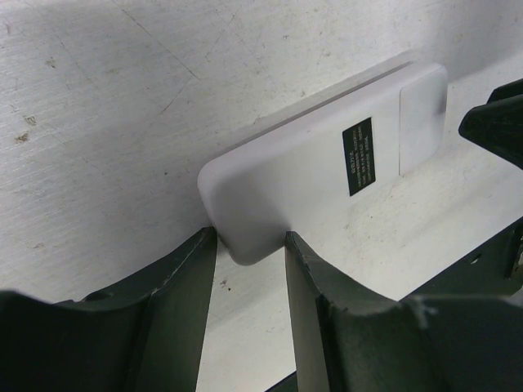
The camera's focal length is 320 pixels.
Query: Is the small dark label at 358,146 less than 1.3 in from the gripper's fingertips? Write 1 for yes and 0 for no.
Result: 0
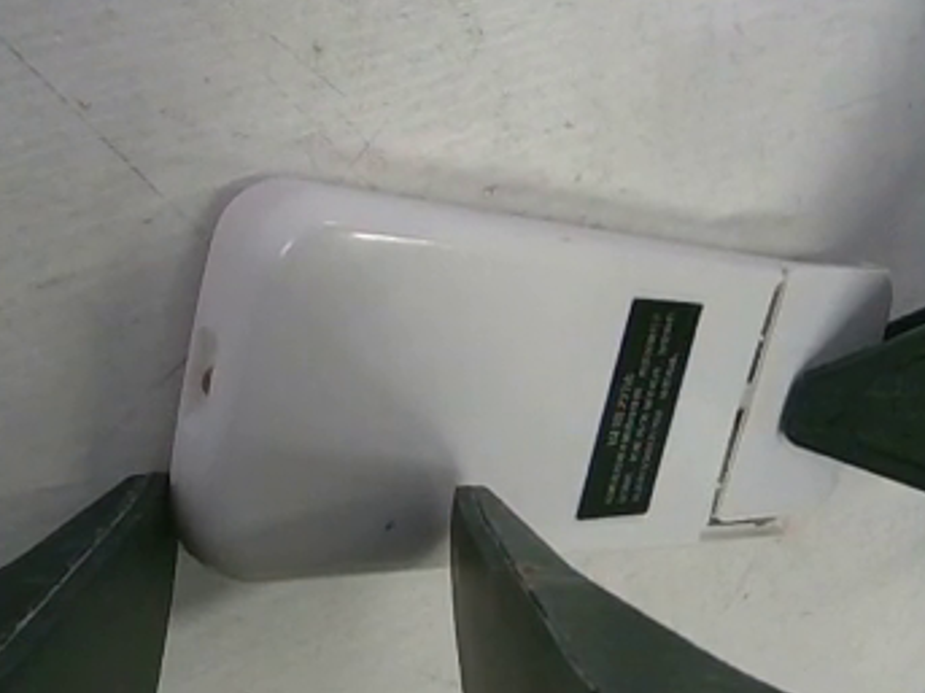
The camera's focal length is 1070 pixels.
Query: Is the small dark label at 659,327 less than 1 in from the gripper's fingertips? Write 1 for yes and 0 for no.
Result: 0
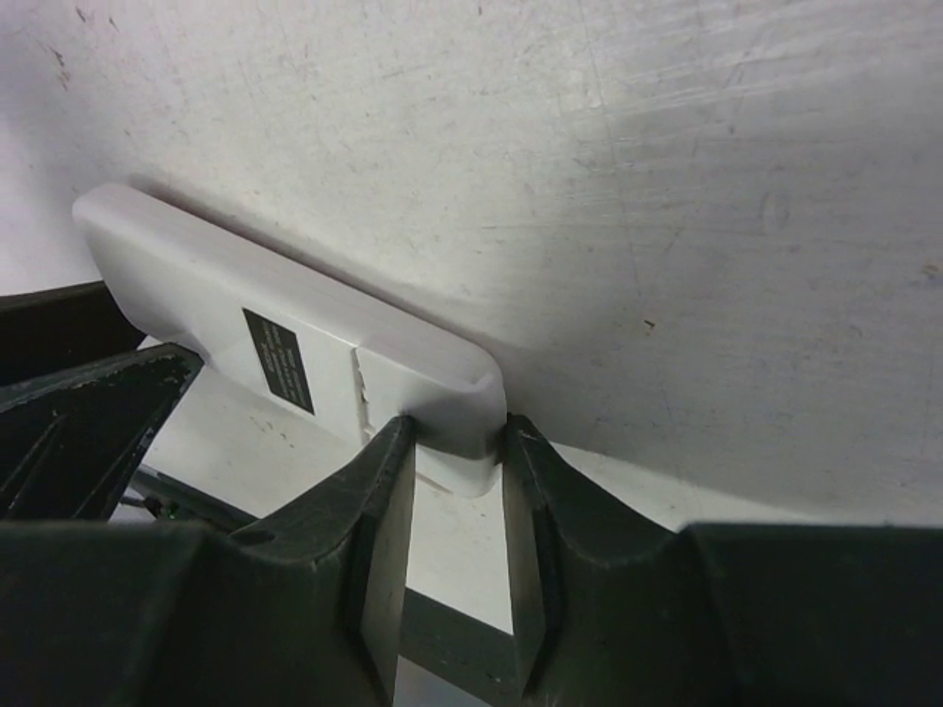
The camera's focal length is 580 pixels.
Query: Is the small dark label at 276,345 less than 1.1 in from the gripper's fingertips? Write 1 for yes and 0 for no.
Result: 0
